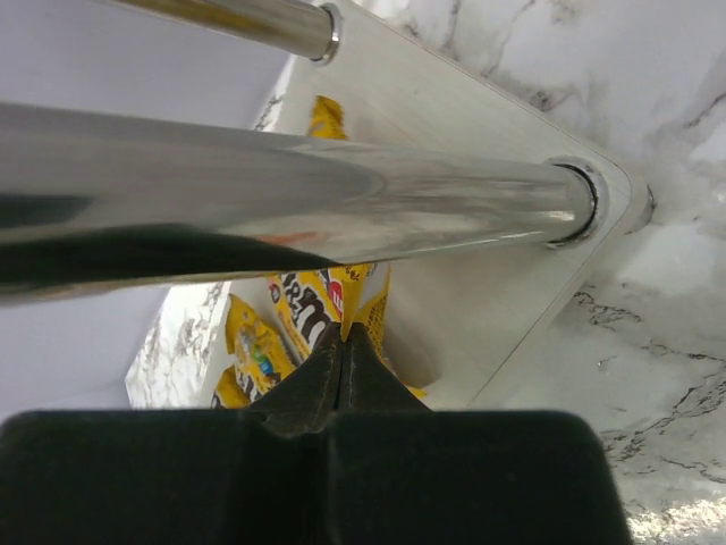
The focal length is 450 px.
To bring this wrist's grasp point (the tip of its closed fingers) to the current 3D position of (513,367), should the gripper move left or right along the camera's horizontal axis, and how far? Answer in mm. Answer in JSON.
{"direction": "right", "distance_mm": 64}

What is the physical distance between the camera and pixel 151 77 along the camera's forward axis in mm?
349

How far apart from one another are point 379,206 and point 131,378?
0.935 m

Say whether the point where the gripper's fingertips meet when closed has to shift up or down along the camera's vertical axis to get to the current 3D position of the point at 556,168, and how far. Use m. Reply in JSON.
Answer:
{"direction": "up", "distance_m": 0.053}

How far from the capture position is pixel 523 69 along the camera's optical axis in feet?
0.729

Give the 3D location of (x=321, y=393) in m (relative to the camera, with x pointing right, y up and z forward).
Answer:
(-0.009, -0.023, 0.088)

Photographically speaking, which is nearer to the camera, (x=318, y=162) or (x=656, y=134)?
(x=318, y=162)

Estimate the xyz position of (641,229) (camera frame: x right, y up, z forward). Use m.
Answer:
(0.120, 0.019, 0.192)

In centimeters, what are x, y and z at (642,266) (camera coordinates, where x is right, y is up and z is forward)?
(12.1, 0.4, 19.3)

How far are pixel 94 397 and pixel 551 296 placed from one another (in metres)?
0.990

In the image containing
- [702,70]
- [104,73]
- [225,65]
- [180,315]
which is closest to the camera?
[702,70]

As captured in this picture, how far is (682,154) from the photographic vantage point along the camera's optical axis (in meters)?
0.178

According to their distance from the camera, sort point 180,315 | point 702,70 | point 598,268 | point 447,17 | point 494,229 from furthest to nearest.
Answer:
point 180,315
point 447,17
point 598,268
point 702,70
point 494,229

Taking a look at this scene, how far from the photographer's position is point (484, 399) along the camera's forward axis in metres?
0.188

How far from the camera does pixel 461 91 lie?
0.177 meters

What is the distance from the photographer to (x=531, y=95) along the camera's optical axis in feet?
0.725

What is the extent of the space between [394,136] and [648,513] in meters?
0.208

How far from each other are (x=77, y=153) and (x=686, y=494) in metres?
0.246

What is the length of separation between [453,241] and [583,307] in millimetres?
141

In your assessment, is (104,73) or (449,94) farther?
(104,73)

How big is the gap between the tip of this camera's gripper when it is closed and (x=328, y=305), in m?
0.074

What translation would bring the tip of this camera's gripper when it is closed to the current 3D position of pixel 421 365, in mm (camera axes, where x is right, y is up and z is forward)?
(32, -22, 59)

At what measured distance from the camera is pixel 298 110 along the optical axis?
254 millimetres

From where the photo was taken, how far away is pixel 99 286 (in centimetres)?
5.8

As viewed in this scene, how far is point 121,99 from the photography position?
0.352 meters

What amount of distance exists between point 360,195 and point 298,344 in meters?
0.174

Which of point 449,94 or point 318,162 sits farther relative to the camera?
point 449,94
